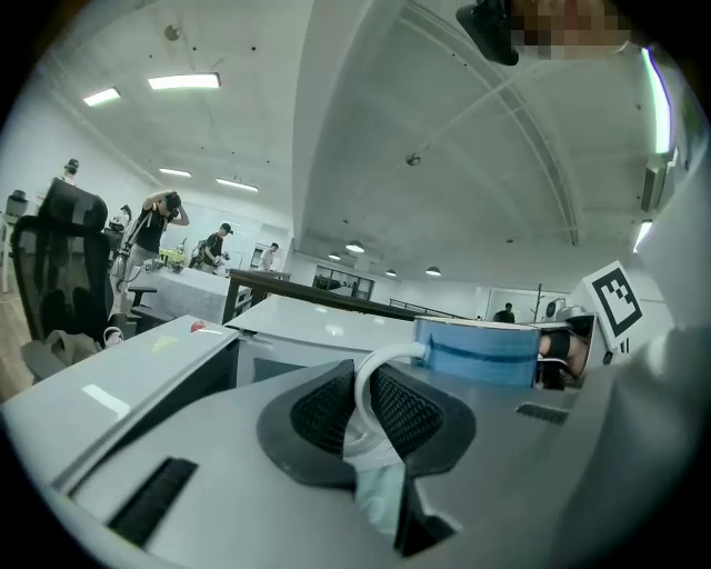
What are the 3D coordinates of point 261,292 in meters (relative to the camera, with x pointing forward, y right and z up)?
(0.847, -0.516, -0.069)

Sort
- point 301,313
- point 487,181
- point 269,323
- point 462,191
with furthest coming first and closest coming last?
point 462,191, point 487,181, point 301,313, point 269,323

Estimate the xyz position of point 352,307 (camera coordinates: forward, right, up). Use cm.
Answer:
(97.5, -1.8, -15.9)

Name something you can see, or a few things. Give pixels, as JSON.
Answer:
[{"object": "office chair", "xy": [62, 267]}]

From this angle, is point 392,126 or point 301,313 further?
point 392,126

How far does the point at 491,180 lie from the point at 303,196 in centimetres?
311.9

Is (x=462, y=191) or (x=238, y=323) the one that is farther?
(x=462, y=191)

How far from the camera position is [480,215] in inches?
123.55

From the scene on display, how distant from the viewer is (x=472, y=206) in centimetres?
297.4

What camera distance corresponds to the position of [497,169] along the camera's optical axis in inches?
75.13

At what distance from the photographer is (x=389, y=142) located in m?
2.21

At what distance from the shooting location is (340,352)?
0.597 feet

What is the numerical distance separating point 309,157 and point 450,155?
2.23 meters

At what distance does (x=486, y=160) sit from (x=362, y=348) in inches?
128.19

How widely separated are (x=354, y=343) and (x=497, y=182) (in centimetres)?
361.7

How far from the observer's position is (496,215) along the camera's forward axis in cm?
289.7

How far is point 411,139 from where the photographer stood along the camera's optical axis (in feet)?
6.68

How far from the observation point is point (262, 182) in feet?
13.67
